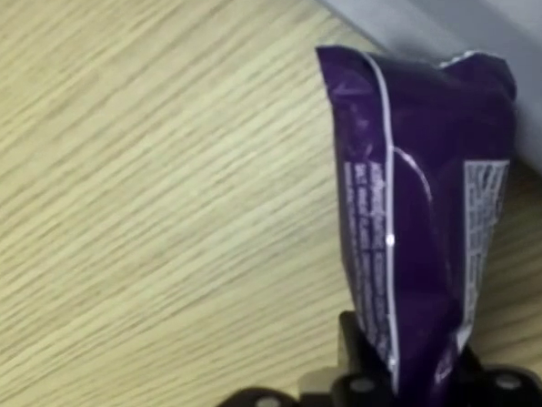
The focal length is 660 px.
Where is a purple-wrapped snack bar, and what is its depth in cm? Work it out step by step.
Location: (429, 200)
Endpoints: (340, 240), (497, 220)
Apparent size = sqrt((497 - 340)**2 + (240 - 220)**2) = 158 px
True size ~ 3.1 cm
Depth = focal length * true size / apparent size = 660 * 3.1 / 158 = 12.9 cm
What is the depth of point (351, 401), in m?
0.118
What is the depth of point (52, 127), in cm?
20.5
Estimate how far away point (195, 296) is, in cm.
21.5
